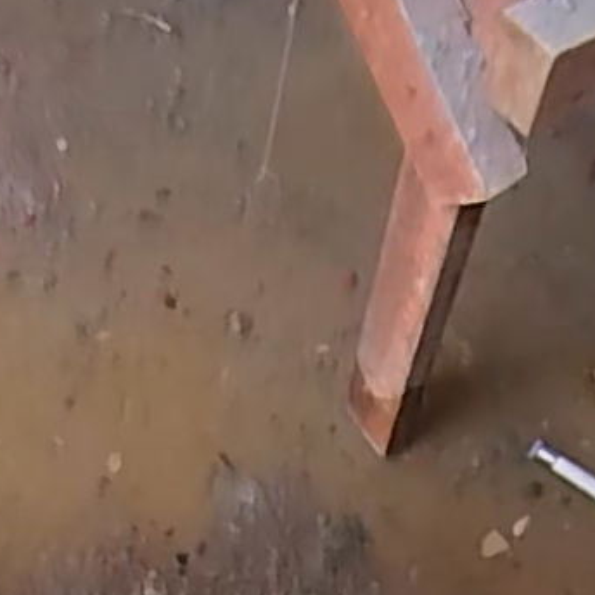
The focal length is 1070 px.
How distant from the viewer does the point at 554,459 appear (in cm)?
91.4

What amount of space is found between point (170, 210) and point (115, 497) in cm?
28.7

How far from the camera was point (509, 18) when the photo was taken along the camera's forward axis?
0.56 meters

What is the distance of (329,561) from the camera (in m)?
0.84

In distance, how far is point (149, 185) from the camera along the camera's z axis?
1.00 meters

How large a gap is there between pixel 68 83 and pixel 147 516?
444 mm

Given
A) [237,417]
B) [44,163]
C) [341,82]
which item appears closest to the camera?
[237,417]

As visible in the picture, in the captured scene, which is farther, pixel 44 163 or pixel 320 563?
pixel 44 163

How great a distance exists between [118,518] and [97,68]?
0.47 m

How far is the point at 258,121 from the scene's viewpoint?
1.09m

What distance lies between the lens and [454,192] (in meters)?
0.63

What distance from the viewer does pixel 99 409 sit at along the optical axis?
881mm

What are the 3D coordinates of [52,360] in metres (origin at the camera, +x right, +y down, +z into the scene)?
(-0.207, 0.053, 0.891)

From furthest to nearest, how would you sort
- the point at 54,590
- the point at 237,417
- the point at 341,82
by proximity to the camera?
1. the point at 341,82
2. the point at 237,417
3. the point at 54,590

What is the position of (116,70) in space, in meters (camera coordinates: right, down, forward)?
(-0.180, -0.226, 1.069)

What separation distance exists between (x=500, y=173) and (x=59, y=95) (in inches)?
21.98

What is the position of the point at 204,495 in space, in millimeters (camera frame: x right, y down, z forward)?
(-75, 160, 855)

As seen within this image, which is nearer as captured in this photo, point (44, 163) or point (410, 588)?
point (410, 588)

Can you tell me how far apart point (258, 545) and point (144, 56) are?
515 mm

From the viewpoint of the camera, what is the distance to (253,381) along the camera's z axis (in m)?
0.92

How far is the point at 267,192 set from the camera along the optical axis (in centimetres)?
100.3

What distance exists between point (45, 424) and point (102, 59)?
0.40 meters
